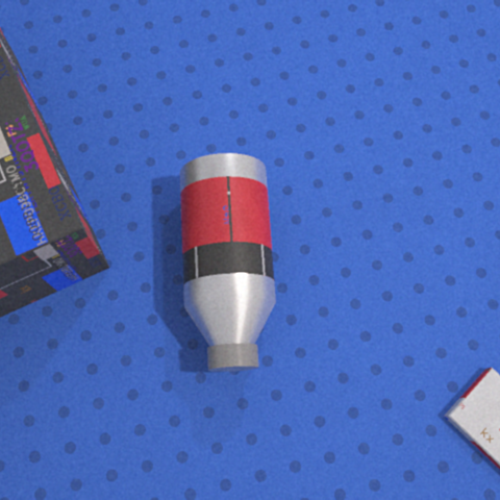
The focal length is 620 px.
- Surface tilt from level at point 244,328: 39°
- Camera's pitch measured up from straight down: 17°
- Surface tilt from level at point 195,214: 42°
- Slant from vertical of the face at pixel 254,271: 57°
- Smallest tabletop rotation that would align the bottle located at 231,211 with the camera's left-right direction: 86°
